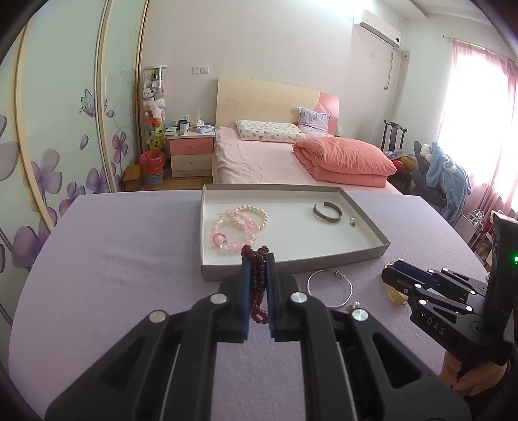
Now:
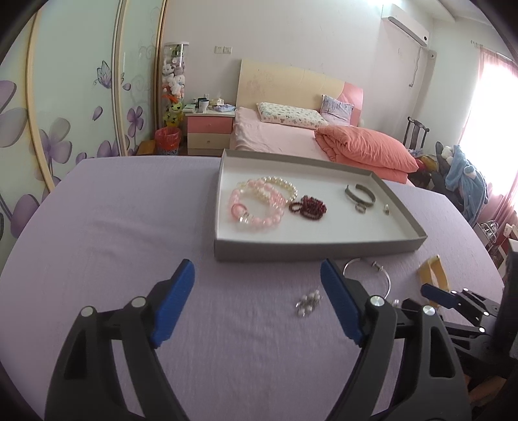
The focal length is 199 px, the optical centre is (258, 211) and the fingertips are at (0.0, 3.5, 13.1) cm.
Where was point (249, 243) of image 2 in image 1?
[229, 265]
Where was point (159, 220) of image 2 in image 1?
[156, 250]
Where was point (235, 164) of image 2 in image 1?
[214, 196]
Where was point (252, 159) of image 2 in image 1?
[229, 190]
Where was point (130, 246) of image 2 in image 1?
[135, 273]
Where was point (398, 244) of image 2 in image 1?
[362, 252]
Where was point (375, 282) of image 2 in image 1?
[338, 288]
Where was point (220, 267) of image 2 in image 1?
[208, 286]
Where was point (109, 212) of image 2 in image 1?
[113, 246]
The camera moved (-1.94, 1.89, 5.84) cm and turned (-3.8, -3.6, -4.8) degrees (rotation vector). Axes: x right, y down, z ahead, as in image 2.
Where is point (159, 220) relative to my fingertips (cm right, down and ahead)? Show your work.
In image 1: (156, 250)
Lens distortion: too large to triangulate
Depth ≈ 23.1 cm
Right of the camera ≈ -12.6 cm
Down from the camera ≈ 1.1 cm
Offset = (right, down, depth) − fingertips = (-12.6, 1.1, 23.1) − (0.0, 3.5, 13.1) = (-12.6, -2.4, 10.0) cm
Between the fingers? no
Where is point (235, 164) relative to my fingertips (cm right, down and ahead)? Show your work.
In image 1: (214, 196)
Lens distortion: small
Without the rotation = (214, 196) rotated by (3.8, 3.6, 4.8) degrees = (229, 180)
Disparity in y = 180 − 164 = 16 px
Pixels from centre = 180 − 211 = -31 px
Depth = (focal length × move down − pixels from centre × move ahead) ÷ disparity = (199 × 1.89 − (-31) × 5.84) ÷ 16 = (376.11 − (-181.04)) ÷ 16 = 557.15 ÷ 16 = 34.8 cm
Right of the camera ≈ -4.2 cm
Down from the camera ≈ -8.4 cm
Offset = (right, down, depth) − fingertips = (-4.2, -8.4, 34.8) − (0.0, 3.5, 13.1) = (-4.2, -11.9, 21.7) cm
Between the fingers? no
